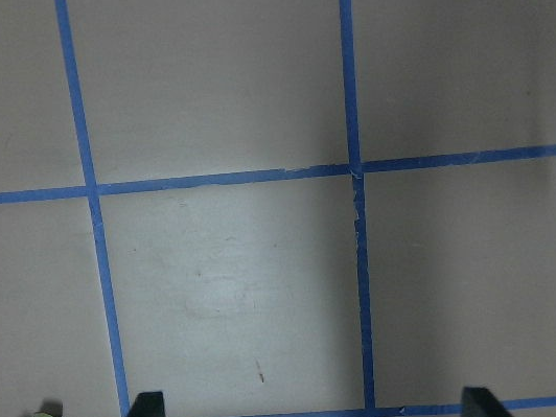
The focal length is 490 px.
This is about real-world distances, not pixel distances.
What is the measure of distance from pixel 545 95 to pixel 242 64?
25.5 centimetres

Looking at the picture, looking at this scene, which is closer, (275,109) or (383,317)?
(275,109)

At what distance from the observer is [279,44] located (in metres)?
0.411

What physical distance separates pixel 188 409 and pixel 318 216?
240 mm

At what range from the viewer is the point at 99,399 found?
493 millimetres

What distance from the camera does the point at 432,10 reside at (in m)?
0.400

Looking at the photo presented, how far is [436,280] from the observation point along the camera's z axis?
456 millimetres

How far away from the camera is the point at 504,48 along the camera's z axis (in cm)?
40.5

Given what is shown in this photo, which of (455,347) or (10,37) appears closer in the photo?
(10,37)

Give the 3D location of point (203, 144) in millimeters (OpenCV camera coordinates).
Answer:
(-66, -56, 433)

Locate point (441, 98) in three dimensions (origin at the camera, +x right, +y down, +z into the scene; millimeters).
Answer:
(138, -93, 417)

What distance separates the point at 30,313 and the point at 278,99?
31.5 centimetres

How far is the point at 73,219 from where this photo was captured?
452 millimetres

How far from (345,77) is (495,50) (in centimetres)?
12.4

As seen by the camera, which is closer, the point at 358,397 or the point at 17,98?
the point at 17,98

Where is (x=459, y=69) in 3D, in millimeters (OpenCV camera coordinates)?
(151, -116, 410)

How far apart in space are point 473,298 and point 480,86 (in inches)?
7.62

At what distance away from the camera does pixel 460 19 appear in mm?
401

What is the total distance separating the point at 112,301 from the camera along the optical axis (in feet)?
1.541

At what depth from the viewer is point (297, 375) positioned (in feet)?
1.579

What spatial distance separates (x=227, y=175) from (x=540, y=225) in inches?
11.26
